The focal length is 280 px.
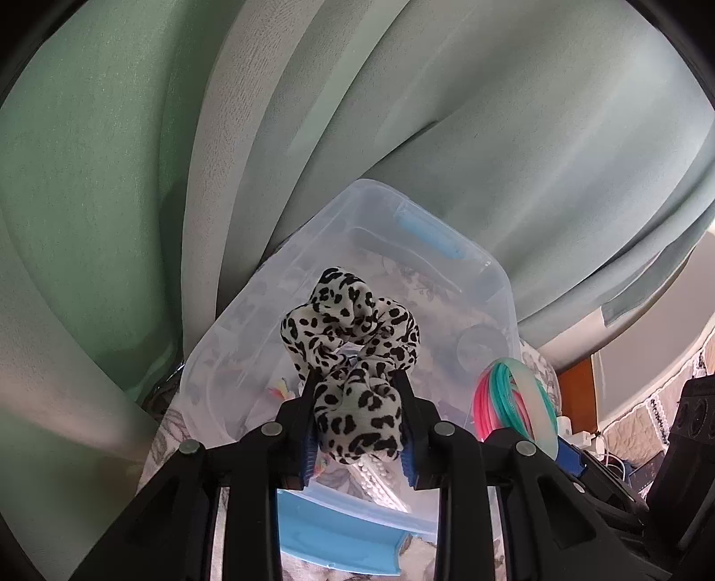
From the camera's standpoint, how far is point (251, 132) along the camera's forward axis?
140 mm

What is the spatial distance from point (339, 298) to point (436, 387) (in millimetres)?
292

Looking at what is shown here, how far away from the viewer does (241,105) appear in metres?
0.117

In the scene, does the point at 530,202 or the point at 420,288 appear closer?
the point at 530,202

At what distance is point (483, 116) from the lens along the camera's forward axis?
0.773 feet

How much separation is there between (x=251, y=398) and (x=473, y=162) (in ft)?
1.230

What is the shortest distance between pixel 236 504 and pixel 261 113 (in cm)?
19.1

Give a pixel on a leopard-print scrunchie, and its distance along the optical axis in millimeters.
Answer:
(353, 339), 120 millimeters

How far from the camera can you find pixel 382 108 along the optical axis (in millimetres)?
253

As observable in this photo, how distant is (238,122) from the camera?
12.6cm

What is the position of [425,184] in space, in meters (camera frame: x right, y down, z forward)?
(0.095, -0.168, 0.340)

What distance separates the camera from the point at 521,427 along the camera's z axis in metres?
0.099

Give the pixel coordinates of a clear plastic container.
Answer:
(500, 286)

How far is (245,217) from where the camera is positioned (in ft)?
0.905

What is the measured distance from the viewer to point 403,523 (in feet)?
0.317

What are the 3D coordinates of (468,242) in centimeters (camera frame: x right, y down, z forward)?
(13.2, -7.7, 29.8)

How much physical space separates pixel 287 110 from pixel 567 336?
0.667 meters

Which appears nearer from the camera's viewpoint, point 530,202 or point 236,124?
point 236,124

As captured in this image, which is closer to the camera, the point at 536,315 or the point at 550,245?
the point at 550,245
